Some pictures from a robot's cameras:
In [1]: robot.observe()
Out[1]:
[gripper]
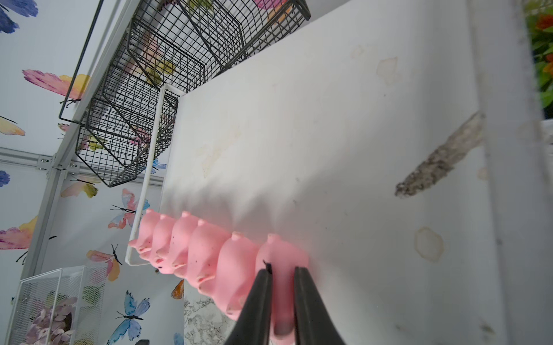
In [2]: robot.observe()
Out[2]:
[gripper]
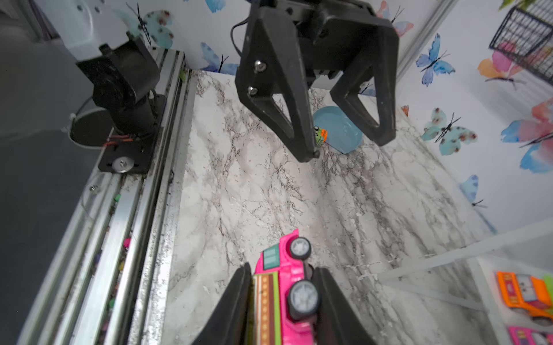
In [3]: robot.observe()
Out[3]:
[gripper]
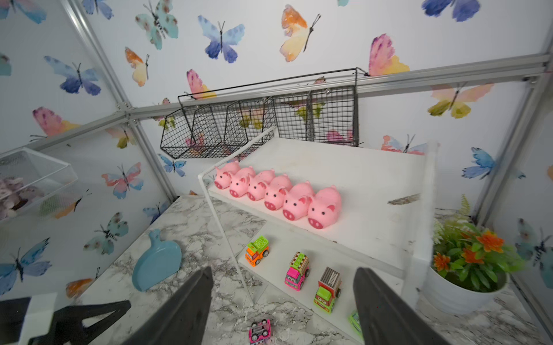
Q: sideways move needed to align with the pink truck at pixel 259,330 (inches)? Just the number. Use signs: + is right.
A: -1.7
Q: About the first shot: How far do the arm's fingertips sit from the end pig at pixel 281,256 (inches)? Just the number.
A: 0.4
